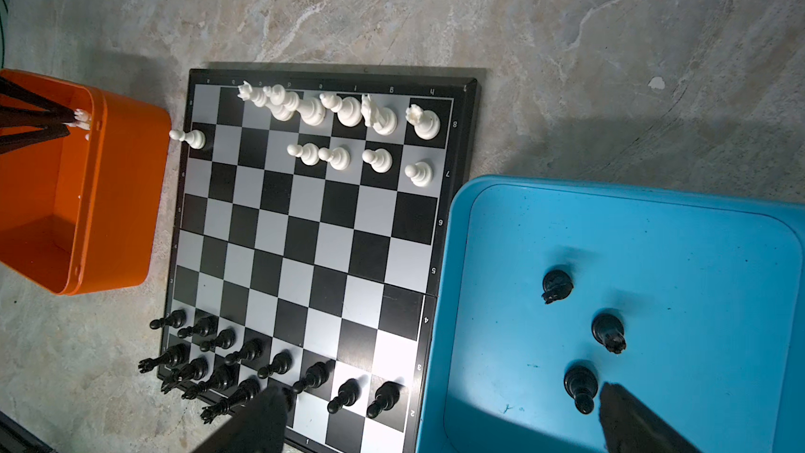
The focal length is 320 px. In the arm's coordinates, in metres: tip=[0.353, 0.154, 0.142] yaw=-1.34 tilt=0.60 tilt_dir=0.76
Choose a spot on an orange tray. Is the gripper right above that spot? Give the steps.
Orange tray: at (86, 206)
Spot straight below the gripper: (498, 306)
Error right in the picture ≈ -0.359 m
Error up in the picture ≈ 0.070 m
Picture right, in the arm's axes = (cos(yaw), sin(yaw)) = (cos(-1.34), sin(-1.34)) = (0.229, -0.973)
Picture up, in the arm's axes = (-sin(yaw), cos(yaw)) = (0.973, 0.229)
Move = error right * picture right + error up * picture up = -0.359 * (0.229, -0.973) + 0.070 * (0.973, 0.229) = (-0.014, 0.365) m
New position = tip + move = (0.353, 0.154) + (-0.014, 0.365) = (0.339, 0.519) m
Length of the move = sqrt((-0.014)^2 + 0.365^2) = 0.365 m
Lined up (within 0.02 m)? 0.365 >= 0.02, so no
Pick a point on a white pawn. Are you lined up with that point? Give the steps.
White pawn: at (378, 157)
Spot straight below the gripper: (498, 306)
Error right in the picture ≈ -0.079 m
Error up in the picture ≈ 0.097 m
Picture right, in the arm's axes = (cos(yaw), sin(yaw)) = (cos(-1.34), sin(-1.34)) = (0.229, -0.973)
Picture up, in the arm's axes = (-sin(yaw), cos(yaw)) = (0.973, 0.229)
Move = error right * picture right + error up * picture up = -0.079 * (0.229, -0.973) + 0.097 * (0.973, 0.229) = (0.076, 0.099) m
New position = tip + move = (0.353, 0.154) + (0.076, 0.099) = (0.429, 0.253) m
Length of the move = sqrt(0.076^2 + 0.099^2) = 0.125 m
Lined up (within 0.02 m)? 0.125 >= 0.02, so no
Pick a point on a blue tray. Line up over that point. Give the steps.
Blue tray: at (741, 287)
Spot straight below the gripper: (498, 306)
Error right in the picture ≈ 0.135 m
Error up in the picture ≈ 0.019 m
Picture right, in the arm's axes = (cos(yaw), sin(yaw)) = (cos(-1.34), sin(-1.34)) = (0.229, -0.973)
Picture up, in the arm's axes = (-sin(yaw), cos(yaw)) = (0.973, 0.229)
Move = error right * picture right + error up * picture up = 0.135 * (0.229, -0.973) + 0.019 * (0.973, 0.229) = (0.049, -0.127) m
New position = tip + move = (0.353, 0.154) + (0.049, -0.127) = (0.402, 0.027) m
Length of the move = sqrt(0.049^2 + (-0.127)^2) = 0.136 m
Already lined up (within 0.02 m)? 0.136 >= 0.02, so no
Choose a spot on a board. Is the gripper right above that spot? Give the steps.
Board: at (309, 250)
Spot straight below the gripper: (498, 306)
Error right in the picture ≈ -0.147 m
Error up in the picture ≈ 0.035 m
Picture right, in the arm's axes = (cos(yaw), sin(yaw)) = (cos(-1.34), sin(-1.34)) = (0.229, -0.973)
Picture up, in the arm's axes = (-sin(yaw), cos(yaw)) = (0.973, 0.229)
Move = error right * picture right + error up * picture up = -0.147 * (0.229, -0.973) + 0.035 * (0.973, 0.229) = (0.000, 0.151) m
New position = tip + move = (0.353, 0.154) + (0.000, 0.151) = (0.353, 0.305) m
Length of the move = sqrt(0.000^2 + 0.151^2) = 0.151 m
Lined up (within 0.02 m)? 0.151 >= 0.02, so no
